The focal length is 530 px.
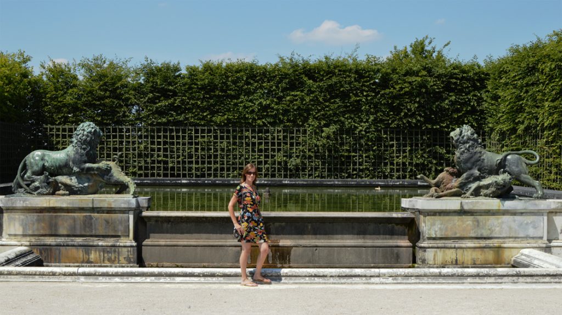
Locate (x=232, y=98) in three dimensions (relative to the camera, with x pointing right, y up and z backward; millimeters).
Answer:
(-1295, 1584, -14344)

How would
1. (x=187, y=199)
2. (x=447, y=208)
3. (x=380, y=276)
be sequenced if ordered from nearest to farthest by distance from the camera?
1. (x=380, y=276)
2. (x=447, y=208)
3. (x=187, y=199)

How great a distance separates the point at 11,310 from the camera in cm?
387

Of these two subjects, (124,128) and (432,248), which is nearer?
(432,248)

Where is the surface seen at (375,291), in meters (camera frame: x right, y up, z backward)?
(0.80, -1.13, -4.47)

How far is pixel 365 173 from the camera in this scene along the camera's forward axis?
46.9 feet

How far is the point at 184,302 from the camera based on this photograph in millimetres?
4109

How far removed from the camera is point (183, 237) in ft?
19.1

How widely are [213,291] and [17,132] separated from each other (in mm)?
11184

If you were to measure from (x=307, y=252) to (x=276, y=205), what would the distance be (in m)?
1.85

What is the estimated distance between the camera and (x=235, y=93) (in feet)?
46.8

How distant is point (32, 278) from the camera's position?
15.7ft

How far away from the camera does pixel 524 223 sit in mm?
5859

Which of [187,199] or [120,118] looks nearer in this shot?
[187,199]

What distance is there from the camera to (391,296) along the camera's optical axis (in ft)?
14.2

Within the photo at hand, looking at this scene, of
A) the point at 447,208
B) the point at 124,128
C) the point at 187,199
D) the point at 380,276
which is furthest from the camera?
the point at 124,128

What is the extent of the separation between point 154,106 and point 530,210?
10527 millimetres

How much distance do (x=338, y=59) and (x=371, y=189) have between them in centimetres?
487

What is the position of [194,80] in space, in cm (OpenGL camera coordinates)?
(-235, 208, -1438)

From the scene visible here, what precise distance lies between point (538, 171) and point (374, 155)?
4.09 metres

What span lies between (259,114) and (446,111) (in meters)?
5.04

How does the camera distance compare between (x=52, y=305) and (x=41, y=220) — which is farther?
(x=41, y=220)

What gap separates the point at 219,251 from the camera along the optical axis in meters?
5.82
